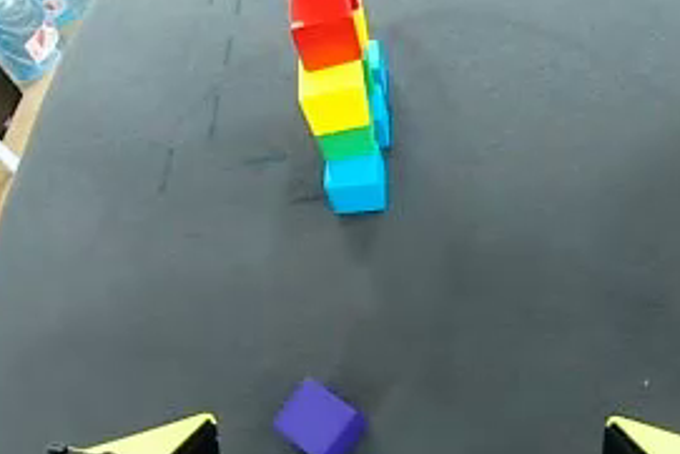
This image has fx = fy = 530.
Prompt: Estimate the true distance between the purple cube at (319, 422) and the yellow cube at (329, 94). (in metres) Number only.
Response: 0.158

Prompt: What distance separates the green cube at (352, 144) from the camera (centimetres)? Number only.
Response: 28.7

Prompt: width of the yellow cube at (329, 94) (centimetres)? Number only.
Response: 3.4

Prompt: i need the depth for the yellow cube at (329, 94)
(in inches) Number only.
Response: 9.9

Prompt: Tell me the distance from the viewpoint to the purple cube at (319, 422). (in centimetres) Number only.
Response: 23.5

